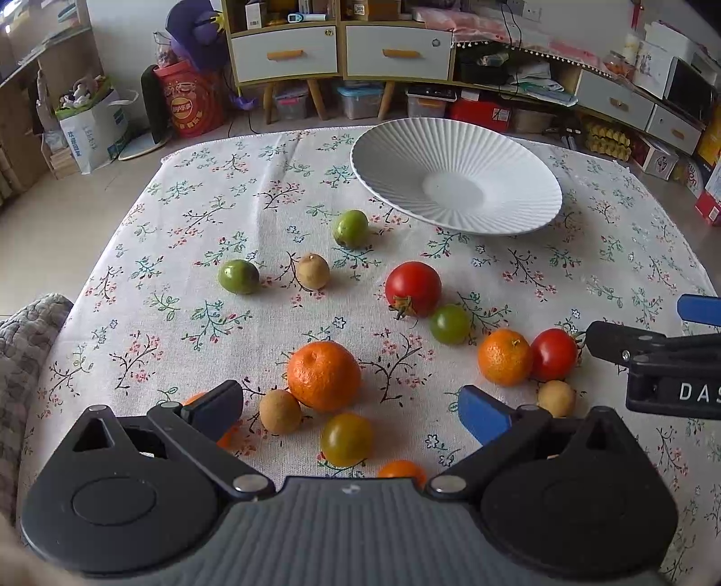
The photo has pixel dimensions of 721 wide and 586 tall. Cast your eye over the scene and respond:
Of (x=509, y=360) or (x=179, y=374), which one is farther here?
(x=179, y=374)

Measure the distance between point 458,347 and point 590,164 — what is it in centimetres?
42.2

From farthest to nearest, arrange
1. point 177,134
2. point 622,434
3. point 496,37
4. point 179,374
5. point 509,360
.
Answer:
1. point 177,134
2. point 496,37
3. point 179,374
4. point 509,360
5. point 622,434

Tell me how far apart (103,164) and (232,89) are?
2.259 feet

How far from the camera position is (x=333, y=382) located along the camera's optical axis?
180mm

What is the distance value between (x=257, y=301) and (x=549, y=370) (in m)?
0.216

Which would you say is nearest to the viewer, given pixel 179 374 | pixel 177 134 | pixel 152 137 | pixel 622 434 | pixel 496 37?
pixel 622 434

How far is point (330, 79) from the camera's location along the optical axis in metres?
1.034

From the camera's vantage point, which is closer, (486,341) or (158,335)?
(486,341)

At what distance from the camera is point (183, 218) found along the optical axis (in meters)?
0.315

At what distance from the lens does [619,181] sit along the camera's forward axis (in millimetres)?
365

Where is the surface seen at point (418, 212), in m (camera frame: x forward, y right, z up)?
(0.245, 0.051, 0.073)

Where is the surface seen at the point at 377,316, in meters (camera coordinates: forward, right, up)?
(0.241, 0.019, -0.005)

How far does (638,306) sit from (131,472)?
37.5 cm

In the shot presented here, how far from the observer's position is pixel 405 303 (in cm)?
22.0

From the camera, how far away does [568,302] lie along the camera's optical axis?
244mm

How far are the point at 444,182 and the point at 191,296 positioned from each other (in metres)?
0.269

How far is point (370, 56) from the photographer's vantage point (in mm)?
893

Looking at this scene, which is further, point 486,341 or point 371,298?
point 371,298

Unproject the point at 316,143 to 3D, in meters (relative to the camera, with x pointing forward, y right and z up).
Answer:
(0.390, -0.044, 0.210)

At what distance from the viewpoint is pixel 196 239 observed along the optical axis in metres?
0.296

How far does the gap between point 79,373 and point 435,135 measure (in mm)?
434

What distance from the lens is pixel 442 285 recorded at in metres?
0.254
